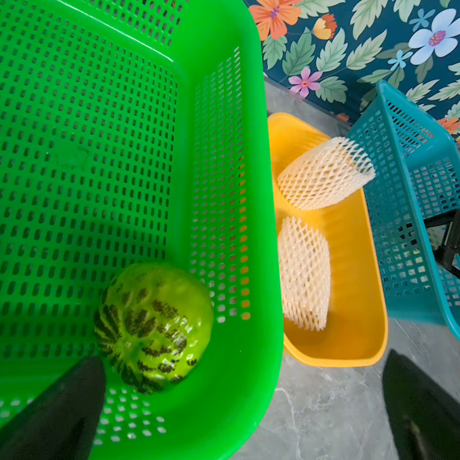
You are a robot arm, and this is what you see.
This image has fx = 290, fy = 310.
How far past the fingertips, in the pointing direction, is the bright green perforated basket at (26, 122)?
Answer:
0.171 meters.
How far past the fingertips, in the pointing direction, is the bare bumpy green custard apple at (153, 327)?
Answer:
0.056 meters.
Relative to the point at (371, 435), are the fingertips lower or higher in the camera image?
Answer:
Higher.
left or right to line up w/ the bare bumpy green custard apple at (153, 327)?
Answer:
Left.
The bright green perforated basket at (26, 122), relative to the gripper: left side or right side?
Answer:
Left.
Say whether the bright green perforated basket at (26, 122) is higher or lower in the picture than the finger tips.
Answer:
Higher.
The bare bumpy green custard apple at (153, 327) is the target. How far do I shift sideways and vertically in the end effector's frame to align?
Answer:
Left 0.054 meters, then down 0.044 meters.
